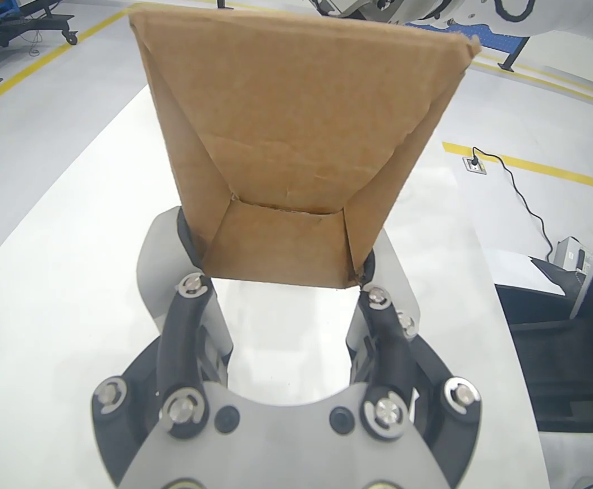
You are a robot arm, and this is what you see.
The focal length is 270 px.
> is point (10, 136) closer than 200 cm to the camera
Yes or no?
yes
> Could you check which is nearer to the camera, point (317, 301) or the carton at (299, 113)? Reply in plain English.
Closer: the carton at (299, 113)
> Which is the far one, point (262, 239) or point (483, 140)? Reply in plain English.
Point (483, 140) is more distant.
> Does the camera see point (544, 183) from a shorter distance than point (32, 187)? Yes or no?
no
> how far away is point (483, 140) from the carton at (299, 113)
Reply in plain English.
Just about 217.9 cm.
